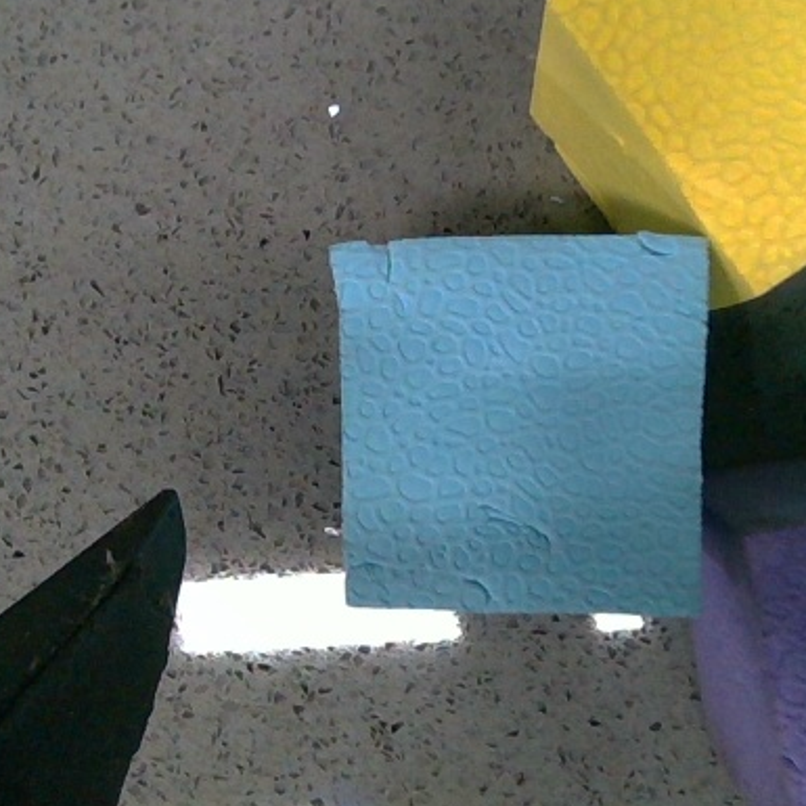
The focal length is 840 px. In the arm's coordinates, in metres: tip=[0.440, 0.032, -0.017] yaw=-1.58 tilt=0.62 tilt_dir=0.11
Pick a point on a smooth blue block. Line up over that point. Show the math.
Smooth blue block: pixel (522, 369)
Spot straight below the gripper: (508, 490)
Offset right in the picture ≈ 0.002 m
Offset up in the picture ≈ 0.019 m
Picture right, in the arm's axes = (cos(yaw), sin(yaw)) = (cos(-1.58), sin(-1.58)) = (-0.009, -1.000)
Picture up, in the arm's axes = (-sin(yaw), cos(yaw)) = (1.000, -0.009)
Move = offset right × picture right + offset up × picture up = 0.002 × (-0.009, -1.000) + 0.019 × (1.000, -0.009) = (0.019, -0.002) m
Goal = tip + move = (0.440, 0.032) + (0.019, -0.002) = (0.459, 0.030) m
Distance to move = √(0.019² + (-0.002)²) = 0.019 m
Already lined up (within 0.02 m)? 0.019 < 0.02, so yes
